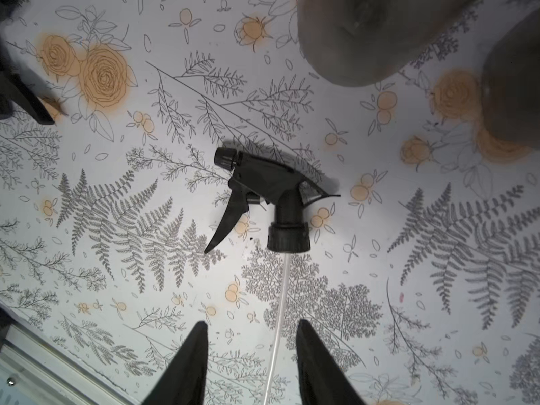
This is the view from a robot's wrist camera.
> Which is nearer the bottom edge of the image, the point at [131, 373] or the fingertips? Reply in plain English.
The point at [131, 373] is nearer the bottom of the image than the fingertips.
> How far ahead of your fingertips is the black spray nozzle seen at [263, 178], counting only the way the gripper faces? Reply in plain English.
That'd be 8.9 centimeters.
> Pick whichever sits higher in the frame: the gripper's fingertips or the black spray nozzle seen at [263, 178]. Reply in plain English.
In the frame, the black spray nozzle seen at [263, 178] appears higher than the gripper's fingertips.
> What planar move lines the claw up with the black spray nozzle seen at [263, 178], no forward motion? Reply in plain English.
That's 0.8 centimeters right and 3.2 centimeters up.
